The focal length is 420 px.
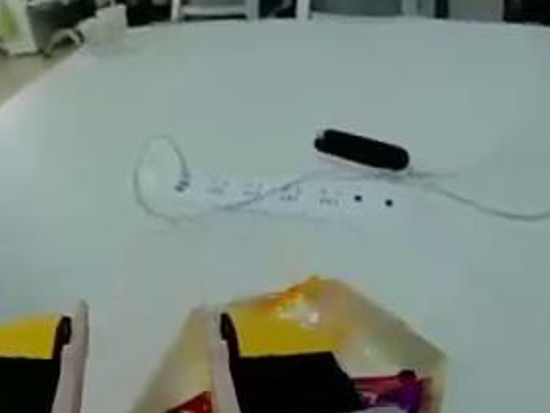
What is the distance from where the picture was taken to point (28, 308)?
0.353 m

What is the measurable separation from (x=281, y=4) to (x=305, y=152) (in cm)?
172.7

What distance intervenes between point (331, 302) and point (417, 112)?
34.3cm

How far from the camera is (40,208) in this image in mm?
467

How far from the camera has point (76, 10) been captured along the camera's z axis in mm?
3391

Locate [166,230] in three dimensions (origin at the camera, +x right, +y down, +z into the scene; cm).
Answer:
(-11.3, 2.6, 43.4)

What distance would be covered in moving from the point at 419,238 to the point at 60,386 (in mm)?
377

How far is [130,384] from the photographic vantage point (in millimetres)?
303

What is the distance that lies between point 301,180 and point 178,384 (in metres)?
0.267

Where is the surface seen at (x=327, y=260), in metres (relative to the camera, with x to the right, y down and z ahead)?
(0.051, 0.051, 0.394)

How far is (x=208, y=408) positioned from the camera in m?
0.271

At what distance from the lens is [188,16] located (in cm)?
195.0

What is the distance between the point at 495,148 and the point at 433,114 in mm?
109

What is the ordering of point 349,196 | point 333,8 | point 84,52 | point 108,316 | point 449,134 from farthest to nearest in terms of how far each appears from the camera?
point 333,8 → point 84,52 → point 449,134 → point 349,196 → point 108,316

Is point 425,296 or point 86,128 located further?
point 86,128

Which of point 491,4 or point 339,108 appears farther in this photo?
point 491,4

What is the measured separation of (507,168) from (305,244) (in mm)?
269

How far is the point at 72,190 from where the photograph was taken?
492mm

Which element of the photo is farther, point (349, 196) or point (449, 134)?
point (449, 134)

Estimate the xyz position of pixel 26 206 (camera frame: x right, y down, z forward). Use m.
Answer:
(-0.310, 0.010, 0.470)

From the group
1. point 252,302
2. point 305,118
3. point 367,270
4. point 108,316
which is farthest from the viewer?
point 305,118

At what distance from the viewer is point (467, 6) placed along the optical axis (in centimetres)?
232.6

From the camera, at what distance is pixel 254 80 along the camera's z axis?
2.241ft
